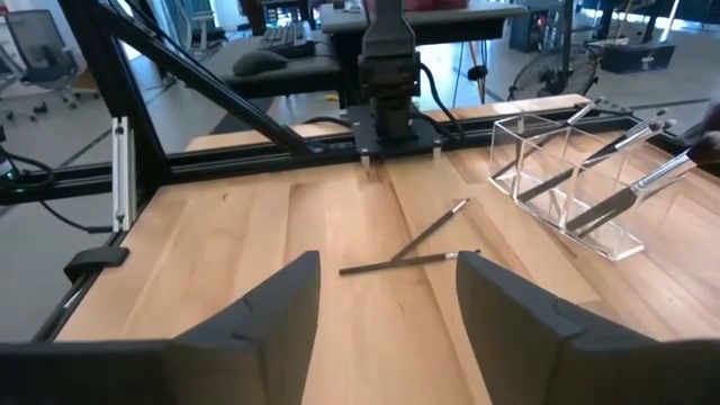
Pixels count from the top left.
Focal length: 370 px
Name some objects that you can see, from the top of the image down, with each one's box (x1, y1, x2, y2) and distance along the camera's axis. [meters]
- gray office chair: [6, 10, 99, 108]; 3.507 m
- black keyboard: [258, 21, 315, 58]; 0.931 m
- black fan: [508, 45, 598, 100]; 2.492 m
- clear acrylic organizer: [488, 115, 680, 260]; 0.395 m
- black paintbrush: [518, 120, 676, 202]; 0.346 m
- black paintbrush: [566, 132, 720, 237]; 0.281 m

